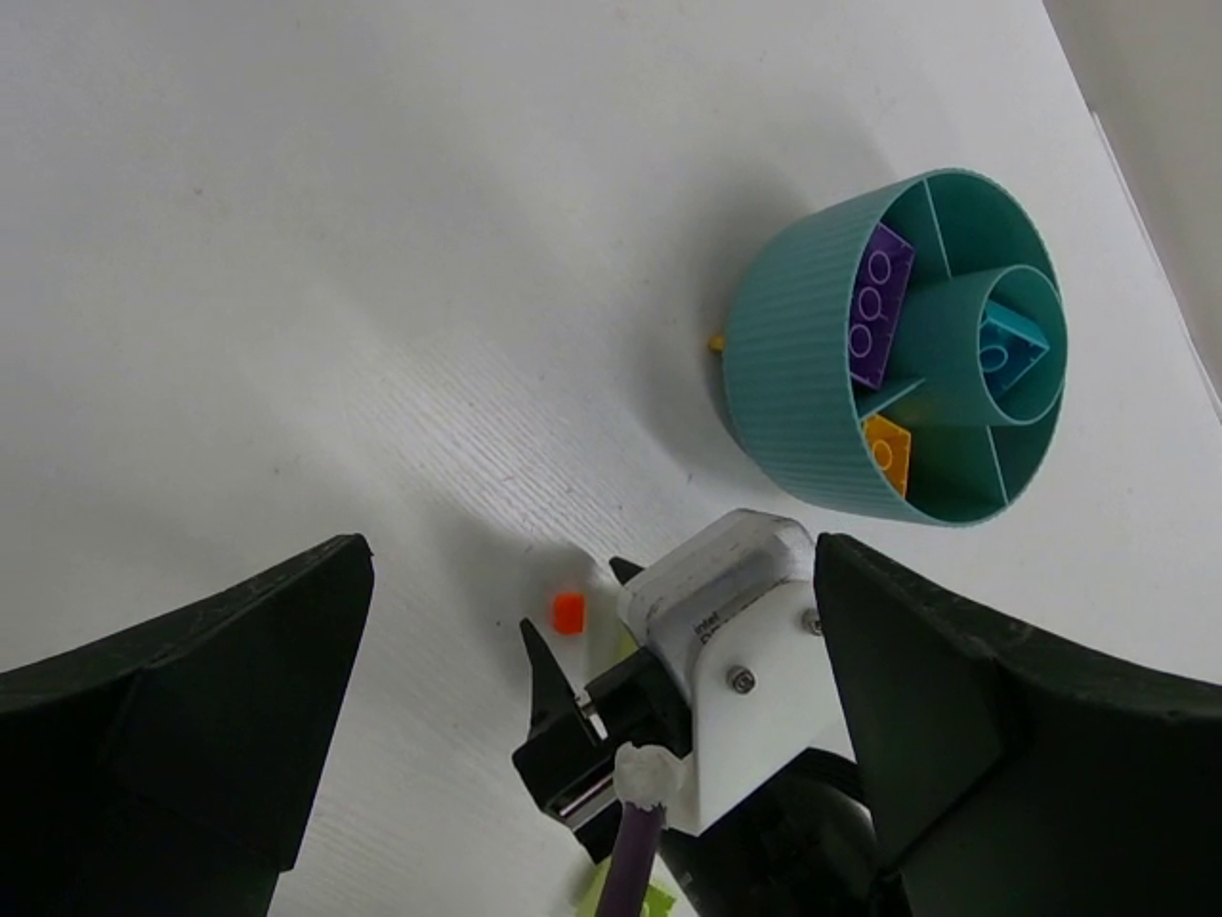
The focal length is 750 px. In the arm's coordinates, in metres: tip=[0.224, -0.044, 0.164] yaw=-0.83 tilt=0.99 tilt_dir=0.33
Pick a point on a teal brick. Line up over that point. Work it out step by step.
Teal brick: pixel (1007, 348)
Going straight down, the gripper lands at: (384, 507)
Gap right in the image ~ 0.226 m
Gap up in the image ~ 0.062 m
Image right, in the arm's axes = (cos(yaw), sin(yaw)) = (cos(-0.83), sin(-0.83)) = (0.675, -0.738)
Image up, in the arm's axes = (-sin(yaw), cos(yaw)) = (0.738, 0.675)
Move = gap right * image right + gap up * image up = 0.226 * (0.675, -0.738) + 0.062 * (0.738, 0.675) = (0.198, -0.125) m
Goal = tip + move = (0.224, -0.044) + (0.198, -0.125) = (0.422, -0.169) m
Distance to move = sqrt(0.198**2 + (-0.125)**2) = 0.234 m
Lined up already (within 0.02 m)? 0.234 >= 0.02, so no
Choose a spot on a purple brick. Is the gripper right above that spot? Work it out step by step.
Purple brick: pixel (879, 308)
Going straight down, the gripper lands at: (384, 507)
Gap right in the image ~ 0.176 m
Gap up in the image ~ 0.077 m
Image right, in the arm's axes = (cos(yaw), sin(yaw)) = (cos(-0.83), sin(-0.83)) = (0.675, -0.738)
Image up, in the arm's axes = (-sin(yaw), cos(yaw)) = (0.738, 0.675)
Move = gap right * image right + gap up * image up = 0.176 * (0.675, -0.738) + 0.077 * (0.738, 0.675) = (0.176, -0.078) m
Goal = tip + move = (0.224, -0.044) + (0.176, -0.078) = (0.400, -0.122) m
Distance to move = sqrt(0.176**2 + (-0.078)**2) = 0.193 m
Lined up (within 0.02 m)? 0.193 >= 0.02, so no
